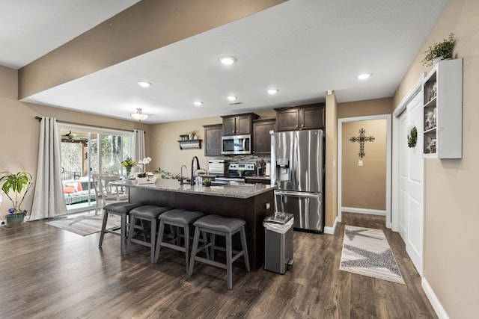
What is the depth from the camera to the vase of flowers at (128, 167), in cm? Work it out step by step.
Edges: (123, 160), (129, 177)
Real size parallel to the image plane ≈ 31.0 cm
Size in pixels = √((129 − 123)² + (177 − 160)²) = 18 px
Focal length ≈ 220 px
Depth = focal length × real size / size in pixels = 220 × 31.0 / 18 = 378.9 cm
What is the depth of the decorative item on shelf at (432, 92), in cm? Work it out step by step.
Edges: (435, 81), (429, 101)
Real size parallel to the image plane ≈ 17.1 cm
Size in pixels = √((435 − 429)² + (101 − 81)²) = 21 px
Depth = focal length × real size / size in pixels = 220 × 17.1 / 21 = 179.1 cm
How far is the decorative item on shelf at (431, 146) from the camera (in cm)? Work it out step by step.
Edges: (431, 138), (431, 153)
Real size parallel to the image plane ≈ 12.9 cm
Size in pixels = 153 − 138 = 15 px
Depth = focal length × real size / size in pixels = 220 × 12.9 / 15 = 189.2 cm
